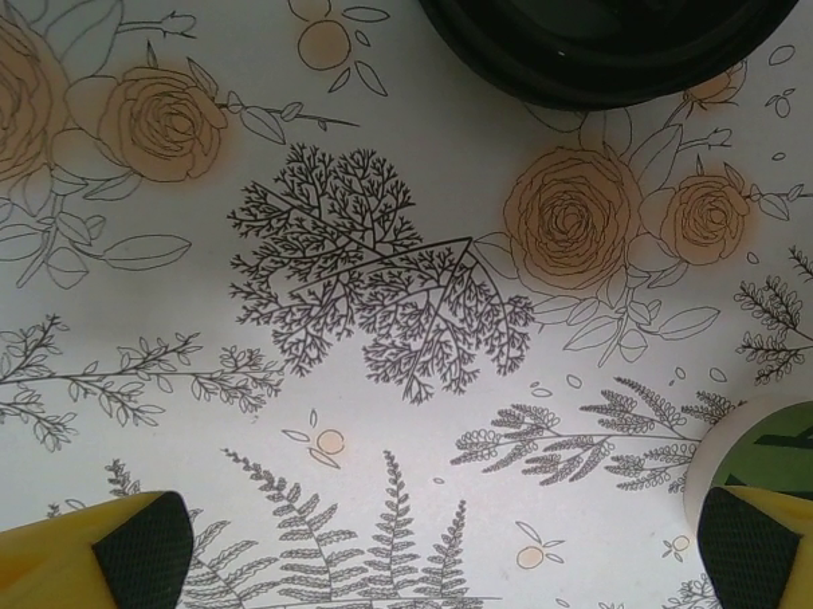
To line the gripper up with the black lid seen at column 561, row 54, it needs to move 1 inch to the right.
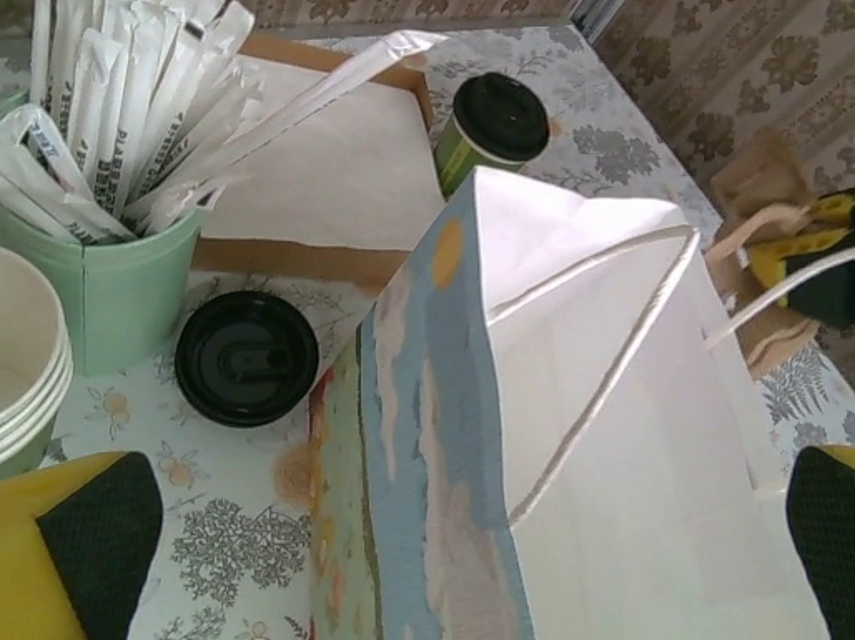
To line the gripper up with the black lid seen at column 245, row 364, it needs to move 6 inches to the left.
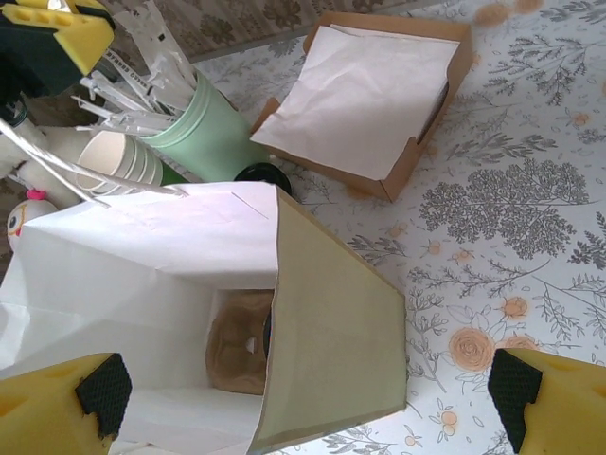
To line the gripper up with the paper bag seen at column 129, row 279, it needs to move 6 inches to the left.
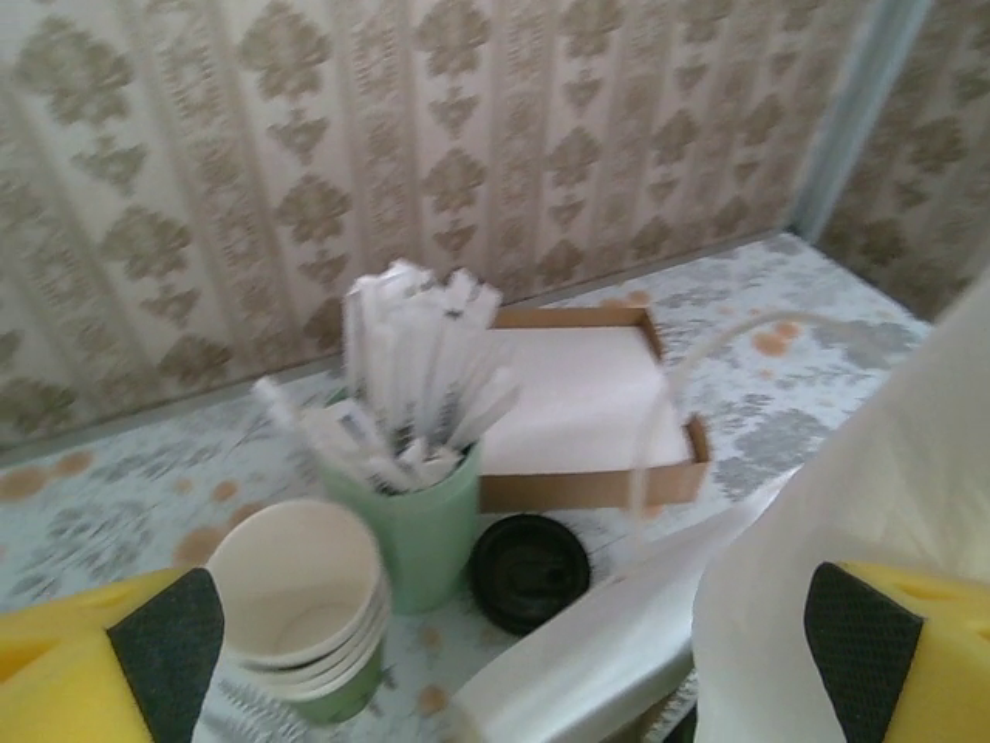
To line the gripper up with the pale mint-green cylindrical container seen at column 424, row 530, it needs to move 2 inches to the left.
